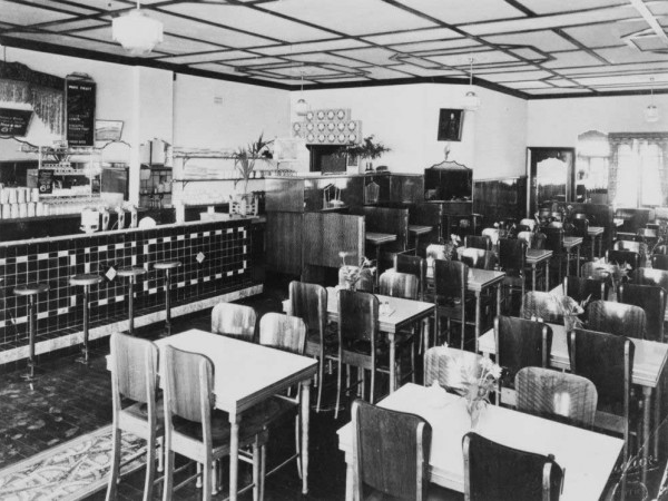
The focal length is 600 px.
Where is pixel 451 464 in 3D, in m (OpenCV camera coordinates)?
(0.49, 0.89, 2.51)

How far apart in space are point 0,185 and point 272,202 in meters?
3.55

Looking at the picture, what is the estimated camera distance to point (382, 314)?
15.4 feet

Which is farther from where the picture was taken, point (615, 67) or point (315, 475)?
point (615, 67)

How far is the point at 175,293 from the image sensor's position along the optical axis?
298 inches

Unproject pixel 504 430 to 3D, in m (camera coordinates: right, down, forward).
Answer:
(0.81, 0.85, 2.85)

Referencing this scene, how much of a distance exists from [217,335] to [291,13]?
3.76 meters

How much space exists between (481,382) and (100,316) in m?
5.04

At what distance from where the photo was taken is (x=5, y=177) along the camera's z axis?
26.3ft

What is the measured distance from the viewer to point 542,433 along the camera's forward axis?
280 centimetres

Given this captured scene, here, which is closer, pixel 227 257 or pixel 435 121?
pixel 227 257

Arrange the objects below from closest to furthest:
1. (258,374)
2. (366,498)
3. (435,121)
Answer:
(366,498)
(258,374)
(435,121)

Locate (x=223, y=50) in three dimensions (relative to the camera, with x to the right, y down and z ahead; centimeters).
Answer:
(-158, -284, 856)

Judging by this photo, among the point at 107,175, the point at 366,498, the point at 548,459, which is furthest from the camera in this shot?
the point at 107,175

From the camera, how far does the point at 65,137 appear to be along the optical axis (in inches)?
345

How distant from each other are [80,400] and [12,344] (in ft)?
4.11

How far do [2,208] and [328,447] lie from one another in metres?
4.86

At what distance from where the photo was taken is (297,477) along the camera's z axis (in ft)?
12.6

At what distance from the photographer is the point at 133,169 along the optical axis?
9.50m

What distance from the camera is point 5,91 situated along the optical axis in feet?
26.4

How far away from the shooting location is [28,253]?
577 cm

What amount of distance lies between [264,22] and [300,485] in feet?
16.5

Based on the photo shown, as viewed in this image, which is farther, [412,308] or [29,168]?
[29,168]
